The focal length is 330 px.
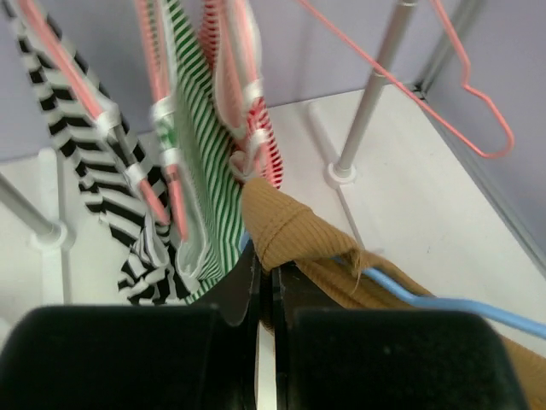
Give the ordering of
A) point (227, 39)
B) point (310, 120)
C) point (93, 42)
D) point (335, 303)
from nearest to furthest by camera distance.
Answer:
1. point (335, 303)
2. point (227, 39)
3. point (93, 42)
4. point (310, 120)

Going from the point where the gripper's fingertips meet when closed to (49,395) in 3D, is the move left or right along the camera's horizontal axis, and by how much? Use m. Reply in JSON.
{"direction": "left", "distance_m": 0.018}

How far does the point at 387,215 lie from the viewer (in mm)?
627

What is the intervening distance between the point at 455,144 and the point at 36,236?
2.751 ft

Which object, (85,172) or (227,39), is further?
(85,172)

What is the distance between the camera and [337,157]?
65.7 cm

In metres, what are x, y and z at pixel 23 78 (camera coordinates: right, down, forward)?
(-0.382, -0.198, 0.501)

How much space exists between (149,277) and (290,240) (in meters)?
0.435

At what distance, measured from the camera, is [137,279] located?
0.499m

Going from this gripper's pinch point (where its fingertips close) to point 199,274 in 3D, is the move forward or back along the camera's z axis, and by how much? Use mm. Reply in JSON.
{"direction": "forward", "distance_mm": 216}

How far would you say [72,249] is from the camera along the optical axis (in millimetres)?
548

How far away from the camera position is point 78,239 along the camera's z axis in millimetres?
558

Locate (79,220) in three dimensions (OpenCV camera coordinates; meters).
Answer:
(-0.339, 0.022, 0.575)

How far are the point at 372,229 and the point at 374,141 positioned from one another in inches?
8.88

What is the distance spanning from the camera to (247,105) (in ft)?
0.892

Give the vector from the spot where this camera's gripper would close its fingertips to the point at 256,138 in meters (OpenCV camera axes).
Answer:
(-0.013, -0.076, 0.125)

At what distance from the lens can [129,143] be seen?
24.4 cm

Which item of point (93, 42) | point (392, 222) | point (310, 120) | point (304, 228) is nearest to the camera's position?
point (304, 228)

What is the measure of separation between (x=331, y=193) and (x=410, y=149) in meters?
0.221

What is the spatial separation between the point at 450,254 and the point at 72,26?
2.316 feet

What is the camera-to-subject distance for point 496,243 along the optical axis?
61.6 centimetres

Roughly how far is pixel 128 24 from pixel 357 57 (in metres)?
0.454

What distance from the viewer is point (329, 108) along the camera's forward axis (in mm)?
755

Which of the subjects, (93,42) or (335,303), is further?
(93,42)

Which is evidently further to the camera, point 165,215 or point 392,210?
point 392,210

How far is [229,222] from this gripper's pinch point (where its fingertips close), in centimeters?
29.0

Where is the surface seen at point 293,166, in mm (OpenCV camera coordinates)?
(39, -82, 666)
